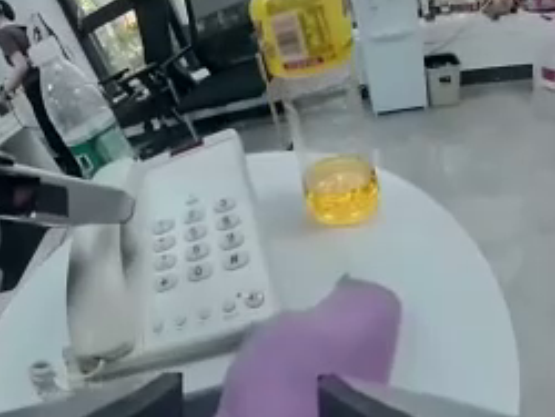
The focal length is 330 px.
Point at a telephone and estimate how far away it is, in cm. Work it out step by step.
Position in the image: (172, 285)
Opposite edges: (66, 278), (261, 233)
Size in the image = sqrt((261 - 66)^2 + (278 - 233)^2) = 200 px
Physical size ≈ 16.0 cm
Depth = focal length * physical size / size in the image = 330 * 16.0 / 200 = 26.4 cm
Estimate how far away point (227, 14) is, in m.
1.68
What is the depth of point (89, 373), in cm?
22.9
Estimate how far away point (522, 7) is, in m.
1.37
